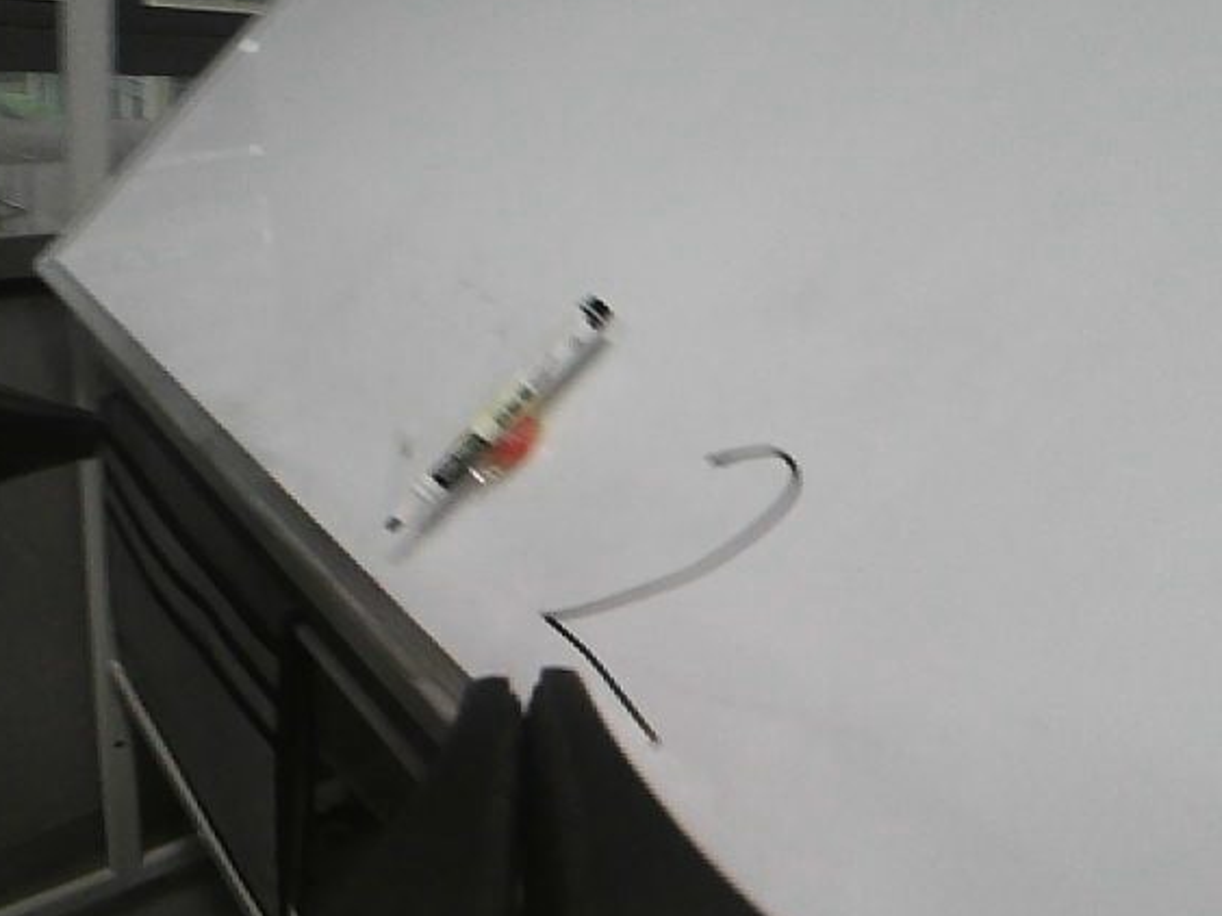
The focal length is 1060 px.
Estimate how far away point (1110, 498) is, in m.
0.326
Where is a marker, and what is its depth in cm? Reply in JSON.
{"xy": [539, 383], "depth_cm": 47.9}
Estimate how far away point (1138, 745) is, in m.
0.291
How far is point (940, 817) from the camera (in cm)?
31.1
